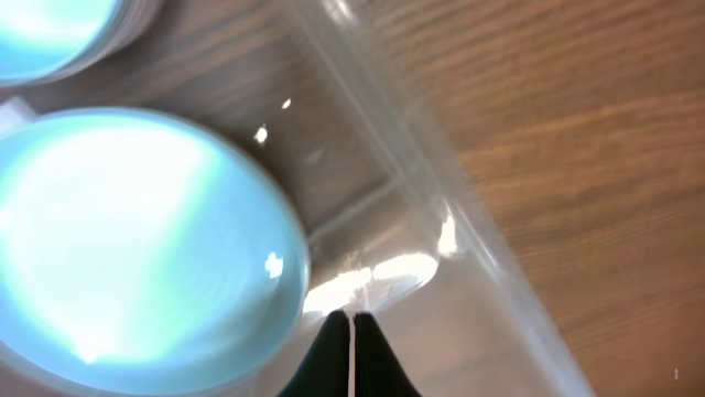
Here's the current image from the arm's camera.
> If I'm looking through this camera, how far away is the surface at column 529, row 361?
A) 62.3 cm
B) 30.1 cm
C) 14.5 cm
B) 30.1 cm
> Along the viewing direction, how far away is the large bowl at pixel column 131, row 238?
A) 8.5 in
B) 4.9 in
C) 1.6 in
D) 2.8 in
A) 8.5 in
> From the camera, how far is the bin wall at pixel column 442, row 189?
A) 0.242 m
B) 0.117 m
A) 0.242 m
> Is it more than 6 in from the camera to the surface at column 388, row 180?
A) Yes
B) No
A) Yes
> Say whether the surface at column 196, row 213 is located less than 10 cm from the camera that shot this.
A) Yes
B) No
B) No
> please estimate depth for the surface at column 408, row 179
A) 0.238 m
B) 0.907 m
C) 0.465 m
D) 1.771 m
A) 0.238 m
